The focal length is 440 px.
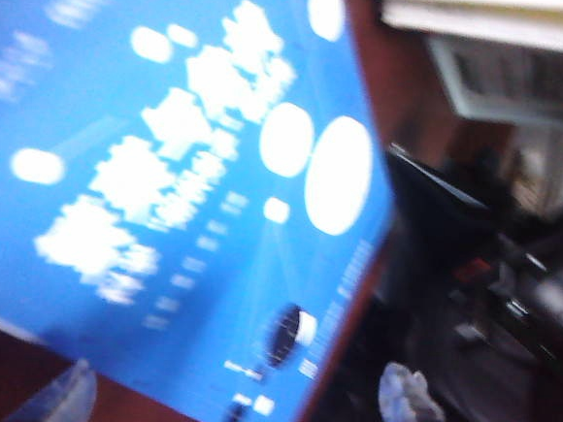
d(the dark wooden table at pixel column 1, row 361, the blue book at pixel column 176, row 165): 6.8 centimetres
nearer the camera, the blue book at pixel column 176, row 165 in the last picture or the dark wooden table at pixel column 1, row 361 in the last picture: The dark wooden table
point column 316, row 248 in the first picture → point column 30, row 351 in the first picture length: 12.9 centimetres
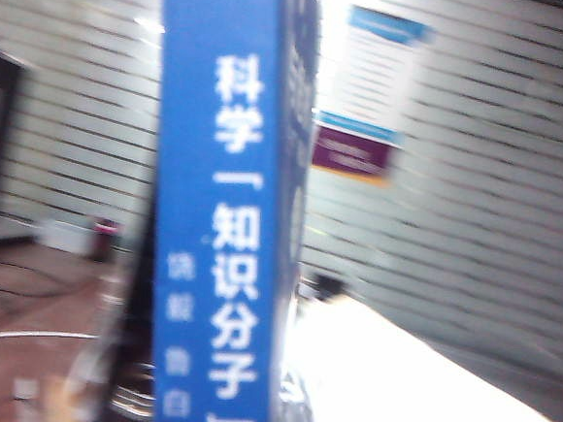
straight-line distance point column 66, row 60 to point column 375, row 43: 109.6 centimetres
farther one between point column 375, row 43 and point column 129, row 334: Point column 375, row 43
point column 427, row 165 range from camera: 152.1 centimetres
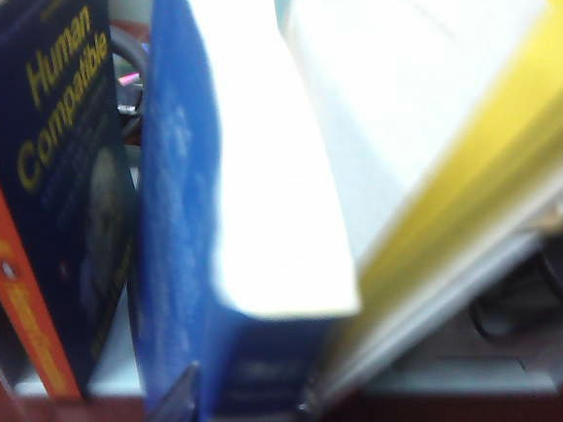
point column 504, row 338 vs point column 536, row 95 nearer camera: Point column 536, row 95
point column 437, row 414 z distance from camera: 28.9 centimetres
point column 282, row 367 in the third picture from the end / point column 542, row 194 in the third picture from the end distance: 114.5 centimetres
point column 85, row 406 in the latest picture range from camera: 25.8 centimetres
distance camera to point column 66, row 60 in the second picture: 158.7 centimetres
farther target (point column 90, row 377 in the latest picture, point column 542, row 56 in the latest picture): Point column 90, row 377 in the latest picture
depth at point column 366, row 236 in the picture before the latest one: 153.0 centimetres
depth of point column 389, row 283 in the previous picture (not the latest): 153.7 centimetres
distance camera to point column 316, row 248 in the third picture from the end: 21.3 centimetres
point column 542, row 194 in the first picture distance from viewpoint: 113.3 centimetres
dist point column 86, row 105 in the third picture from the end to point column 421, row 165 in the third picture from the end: 20.8 centimetres
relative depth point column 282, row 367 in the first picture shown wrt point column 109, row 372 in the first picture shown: 7.8 centimetres
